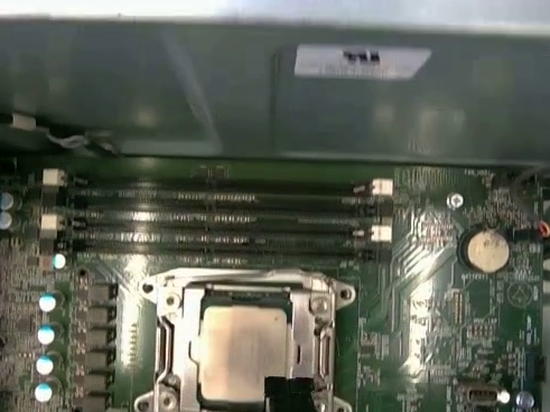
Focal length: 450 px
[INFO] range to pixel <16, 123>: 16.8 centimeters.
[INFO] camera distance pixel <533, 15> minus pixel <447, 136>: -9.8 centimeters.
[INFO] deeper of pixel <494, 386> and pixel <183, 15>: Pixel <494, 386>.
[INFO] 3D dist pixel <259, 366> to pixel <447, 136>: 12.6 centimeters.
